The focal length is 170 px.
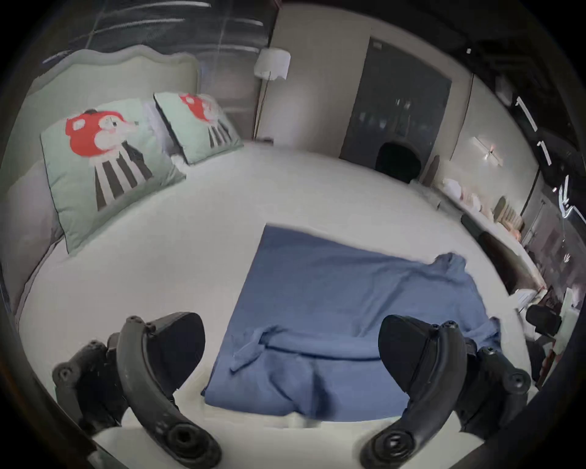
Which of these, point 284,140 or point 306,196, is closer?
point 306,196

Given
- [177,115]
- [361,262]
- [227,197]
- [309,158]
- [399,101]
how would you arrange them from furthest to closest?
[399,101], [309,158], [177,115], [227,197], [361,262]

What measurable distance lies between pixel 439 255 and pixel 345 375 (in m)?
0.427

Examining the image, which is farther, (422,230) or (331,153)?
(331,153)

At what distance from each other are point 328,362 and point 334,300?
9.7 cm

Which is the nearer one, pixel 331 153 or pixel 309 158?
pixel 309 158

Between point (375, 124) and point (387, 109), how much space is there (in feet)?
1.038

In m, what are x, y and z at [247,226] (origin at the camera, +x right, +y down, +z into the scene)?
(-0.095, -0.015, 0.349)

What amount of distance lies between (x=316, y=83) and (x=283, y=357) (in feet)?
9.134

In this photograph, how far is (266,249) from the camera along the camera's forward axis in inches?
12.04

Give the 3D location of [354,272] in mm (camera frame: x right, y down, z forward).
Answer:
(110, 70, 299)

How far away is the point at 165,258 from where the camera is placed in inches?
9.60

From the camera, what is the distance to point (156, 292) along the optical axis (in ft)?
0.637

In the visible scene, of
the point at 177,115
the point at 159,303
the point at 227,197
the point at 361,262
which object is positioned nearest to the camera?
the point at 159,303

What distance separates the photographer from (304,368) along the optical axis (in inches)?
6.58

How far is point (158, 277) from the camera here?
0.703 ft

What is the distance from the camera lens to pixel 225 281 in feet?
0.796

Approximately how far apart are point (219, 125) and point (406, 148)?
177.1 cm

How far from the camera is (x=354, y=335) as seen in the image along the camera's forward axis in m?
0.208

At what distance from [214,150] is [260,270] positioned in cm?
65.5

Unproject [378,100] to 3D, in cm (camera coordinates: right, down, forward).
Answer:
(120.9, -189.2, 179.0)

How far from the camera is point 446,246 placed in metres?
0.471

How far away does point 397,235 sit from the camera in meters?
0.441
